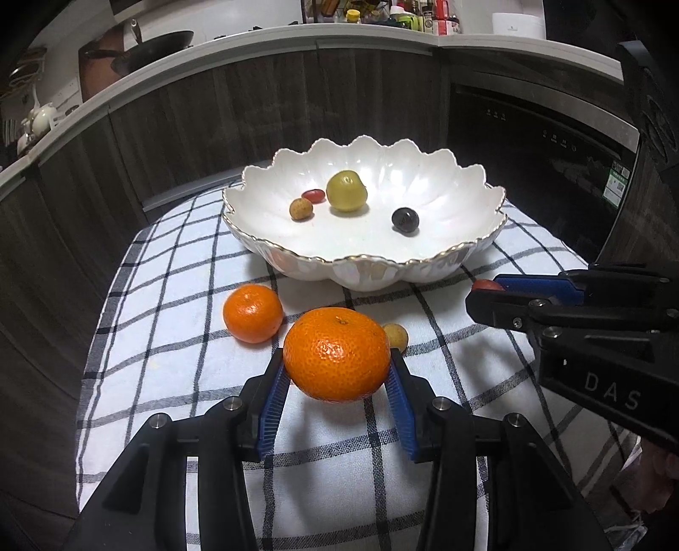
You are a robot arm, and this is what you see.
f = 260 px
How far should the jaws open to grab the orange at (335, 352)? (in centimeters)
4.3 centimeters
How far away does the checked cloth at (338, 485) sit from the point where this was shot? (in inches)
4.5 inches
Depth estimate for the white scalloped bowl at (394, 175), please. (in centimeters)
33.1 centimeters
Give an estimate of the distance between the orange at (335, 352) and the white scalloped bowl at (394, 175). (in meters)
0.310 meters
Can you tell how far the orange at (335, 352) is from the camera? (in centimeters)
9.3 centimeters
